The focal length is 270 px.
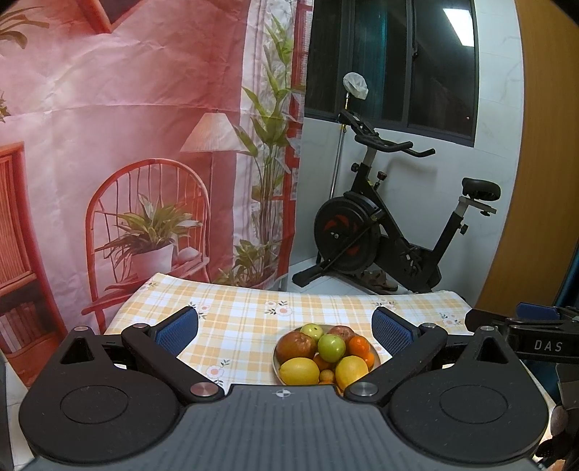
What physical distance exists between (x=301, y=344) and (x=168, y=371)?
39.3cm

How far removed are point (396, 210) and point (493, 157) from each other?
0.722 meters

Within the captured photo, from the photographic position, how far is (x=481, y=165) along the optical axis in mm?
1140

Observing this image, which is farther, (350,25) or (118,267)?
(350,25)

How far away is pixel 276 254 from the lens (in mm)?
1224

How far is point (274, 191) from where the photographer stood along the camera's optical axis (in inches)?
42.91

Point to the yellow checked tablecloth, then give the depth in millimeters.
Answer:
(246, 312), 597 millimeters

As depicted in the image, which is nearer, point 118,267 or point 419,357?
point 419,357

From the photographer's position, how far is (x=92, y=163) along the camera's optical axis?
18.90 inches

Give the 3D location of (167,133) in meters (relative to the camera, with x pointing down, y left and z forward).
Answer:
(-0.295, 0.305, 0.621)

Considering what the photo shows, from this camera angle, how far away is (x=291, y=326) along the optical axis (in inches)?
22.05

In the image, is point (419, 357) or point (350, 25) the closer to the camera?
point (419, 357)

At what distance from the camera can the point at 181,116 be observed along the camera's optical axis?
25.10 inches

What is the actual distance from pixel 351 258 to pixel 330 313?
3.438 ft

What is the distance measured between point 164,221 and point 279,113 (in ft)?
1.974

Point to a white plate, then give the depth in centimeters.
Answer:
[276, 362], 43.4 centimeters

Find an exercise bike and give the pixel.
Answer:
(391, 232)

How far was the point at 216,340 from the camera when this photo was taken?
0.499m

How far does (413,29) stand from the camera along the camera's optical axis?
1245 millimetres

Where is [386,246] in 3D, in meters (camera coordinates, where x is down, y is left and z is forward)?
(0.006, -0.576, 1.438)

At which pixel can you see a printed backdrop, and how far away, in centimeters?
[145, 145], 58.2 centimeters
